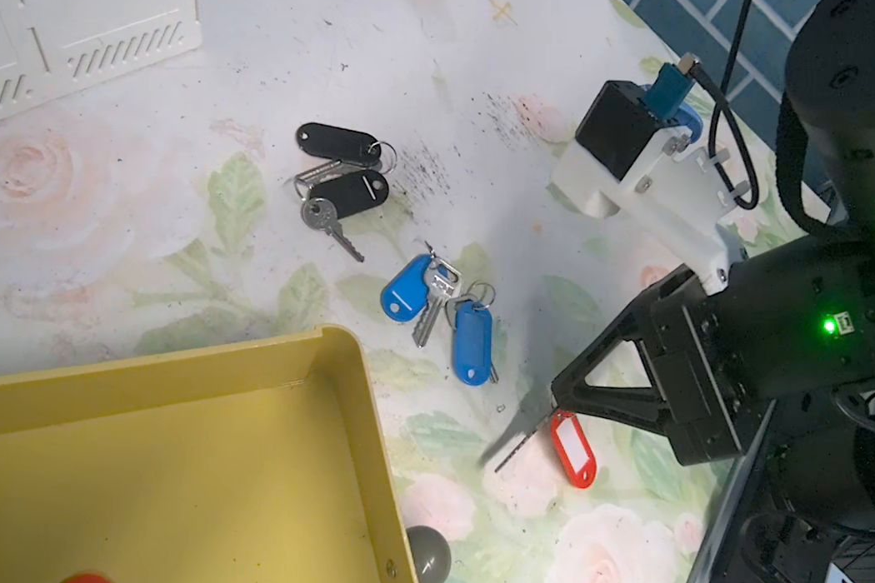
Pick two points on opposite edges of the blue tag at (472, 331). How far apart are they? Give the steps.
Physical span ≈ 4.6 cm
Opposite edges: (472, 301), (472, 386)
Span in the image = 386 − 301 = 85 px
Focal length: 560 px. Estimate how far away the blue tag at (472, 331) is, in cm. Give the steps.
Distance = focal length × physical span ÷ span in the image = 560 × 4.6 ÷ 85 = 30.3 cm
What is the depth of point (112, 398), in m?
0.23
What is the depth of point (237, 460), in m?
0.26
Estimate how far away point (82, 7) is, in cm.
25.4
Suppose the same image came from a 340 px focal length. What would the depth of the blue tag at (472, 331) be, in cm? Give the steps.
Distance = focal length × physical span ÷ span in the image = 340 × 4.6 ÷ 85 = 18.4 cm
